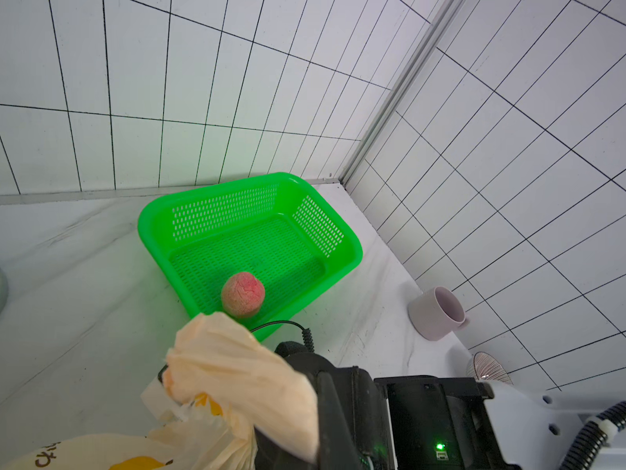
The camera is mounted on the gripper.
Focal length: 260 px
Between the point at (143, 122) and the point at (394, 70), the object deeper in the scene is the point at (394, 70).
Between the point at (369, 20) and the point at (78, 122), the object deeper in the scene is the point at (369, 20).
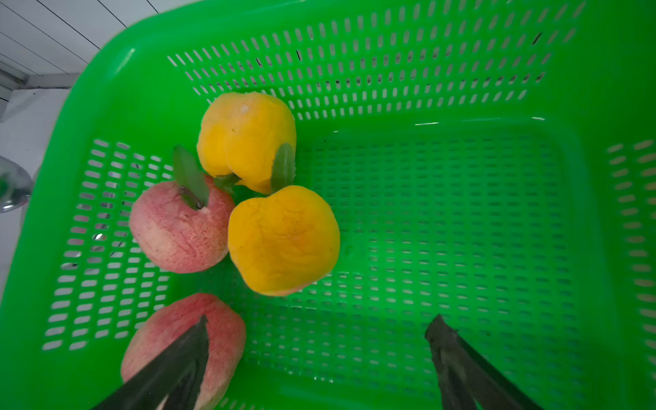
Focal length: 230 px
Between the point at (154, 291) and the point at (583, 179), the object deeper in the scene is the point at (154, 291).
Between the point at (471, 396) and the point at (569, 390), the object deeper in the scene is the point at (569, 390).
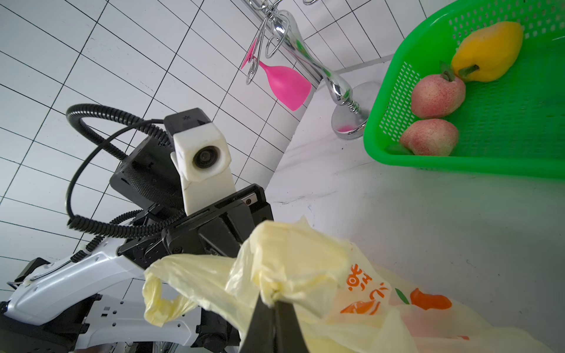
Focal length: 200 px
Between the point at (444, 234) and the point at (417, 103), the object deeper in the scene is the point at (417, 103).
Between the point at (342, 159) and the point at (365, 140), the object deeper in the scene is the point at (342, 159).
